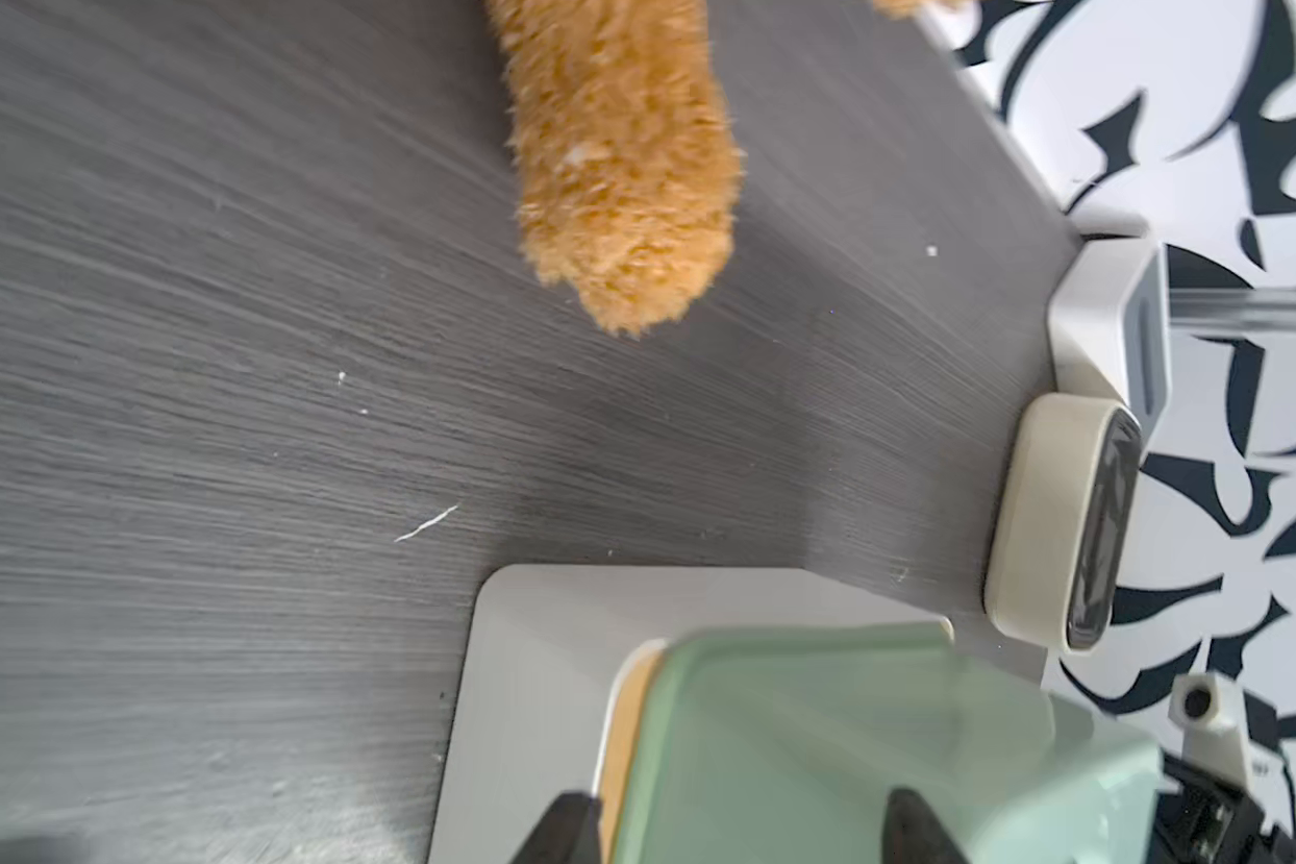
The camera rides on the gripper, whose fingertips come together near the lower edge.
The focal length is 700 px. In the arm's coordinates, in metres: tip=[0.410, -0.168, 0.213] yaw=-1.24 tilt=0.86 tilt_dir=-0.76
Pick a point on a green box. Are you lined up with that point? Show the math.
Green box: at (776, 814)
Going straight down, the gripper lands at: (306, 560)
Error right in the image ≈ 0.063 m
Error up in the image ≈ -0.046 m
Image right, in the arm's axes = (cos(yaw), sin(yaw)) = (cos(-1.24), sin(-1.24)) = (0.325, -0.946)
Image up, in the arm's axes = (-sin(yaw), cos(yaw)) = (0.946, 0.325)
Move = error right × image right + error up × image up = 0.063 × (0.325, -0.946) + (-0.046) × (0.946, 0.325) = (-0.023, -0.075) m
Target = tip + move = (0.410, -0.168) + (-0.023, -0.075) = (0.387, -0.243) m
Length of the move = √((-0.023)² + (-0.075)²) = 0.078 m
Lined up (within 0.02 m)? 0.078 ≥ 0.02, so no
